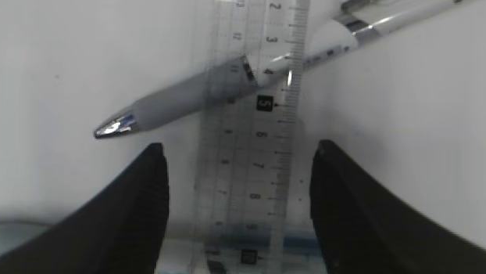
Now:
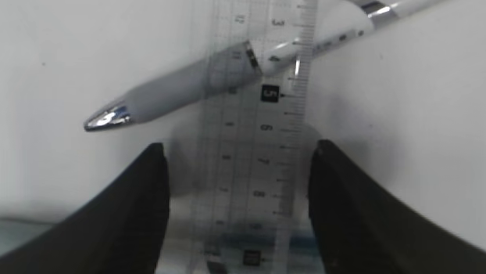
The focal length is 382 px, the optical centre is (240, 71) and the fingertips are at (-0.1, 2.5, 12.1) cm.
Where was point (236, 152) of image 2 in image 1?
[234, 157]
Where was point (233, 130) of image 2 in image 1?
[231, 137]
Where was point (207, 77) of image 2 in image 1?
[207, 89]
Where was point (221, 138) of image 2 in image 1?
[220, 145]
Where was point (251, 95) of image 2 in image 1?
[248, 104]
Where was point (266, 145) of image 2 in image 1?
[261, 150]
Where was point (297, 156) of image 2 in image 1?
[290, 160]
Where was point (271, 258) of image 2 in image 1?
[267, 257]
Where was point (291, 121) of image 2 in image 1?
[284, 129]
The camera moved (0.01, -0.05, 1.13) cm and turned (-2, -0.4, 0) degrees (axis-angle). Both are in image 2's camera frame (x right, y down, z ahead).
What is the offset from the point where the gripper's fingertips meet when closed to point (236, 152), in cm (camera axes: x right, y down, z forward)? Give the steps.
Match in image 1: (234, 157)
Lens distortion: small
Corrected for the turn = (234, 157) rotated by (2, 0.4, 0) degrees = (237, 143)
Disparity in y = 143 − 152 = -9 px, too small to triangulate
Depth by eye ≈ 11.2 cm
Right of the camera = (x − centre x) × depth / focal length = (236 − 240) × 11.2 / 382 = -0.1 cm
Down from the camera = (y − centre y) × depth / focal length = (152 − 71) × 11.2 / 382 = 2.4 cm
From the fingertips = (right, down, depth) − fingertips = (-0.1, 2.4, 11.2) − (-0.1, 2.5, 12.1) = (0.0, -0.1, -0.9) cm
Between the fingers? yes
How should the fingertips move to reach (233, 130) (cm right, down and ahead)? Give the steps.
Match in image 1: (231, 137)
Lens distortion: small
Corrected for the turn = (231, 137) rotated by (2, 0.4, 0) degrees = (234, 123)
Disparity in y = 123 − 130 = -7 px, too small to triangulate
Depth by eye ≈ 11.2 cm
Right of the camera = (x − centre x) × depth / focal length = (233 − 240) × 11.2 / 382 = -0.2 cm
Down from the camera = (y − centre y) × depth / focal length = (130 − 71) × 11.2 / 382 = 1.7 cm
From the fingertips = (right, down, depth) − fingertips = (-0.2, 1.7, 11.2) − (-0.1, 2.5, 12.1) = (-0.1, -0.8, -0.9) cm
Between the fingers? maybe
